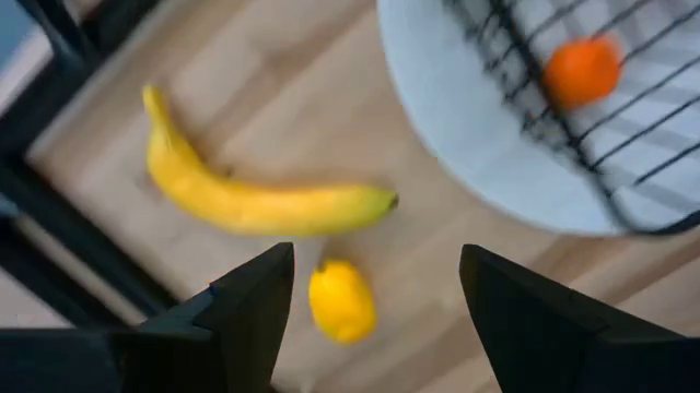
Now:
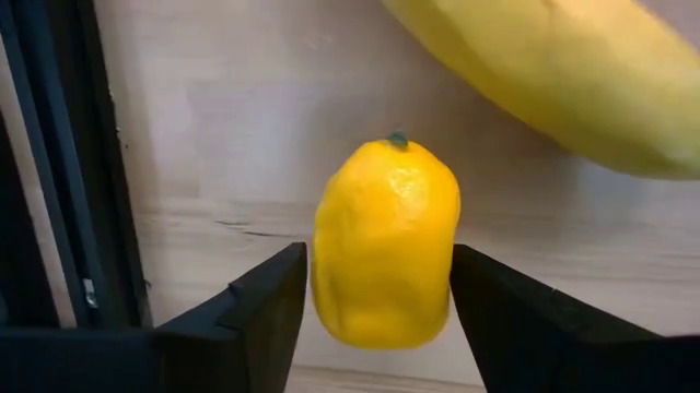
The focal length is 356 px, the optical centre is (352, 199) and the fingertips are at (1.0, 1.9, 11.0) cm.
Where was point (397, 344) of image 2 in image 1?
[357, 337]
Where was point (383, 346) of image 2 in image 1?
[353, 340]
